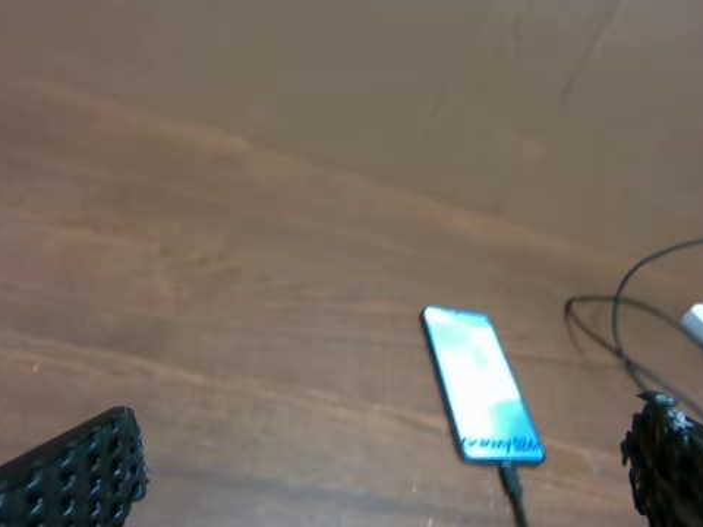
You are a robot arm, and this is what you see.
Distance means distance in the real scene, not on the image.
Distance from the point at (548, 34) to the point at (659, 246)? 39.9 centimeters.
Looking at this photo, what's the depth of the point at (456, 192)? 67.7 centimeters.
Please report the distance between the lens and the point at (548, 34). 54.8 centimeters.
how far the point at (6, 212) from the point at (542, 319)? 52.1 centimeters.
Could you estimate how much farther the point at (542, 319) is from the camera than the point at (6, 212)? 12.2 centimeters.
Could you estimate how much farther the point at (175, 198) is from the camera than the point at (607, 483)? 10.8 centimeters.
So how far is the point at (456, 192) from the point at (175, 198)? 38.1 centimeters.
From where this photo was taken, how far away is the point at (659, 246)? 73.1 centimeters.
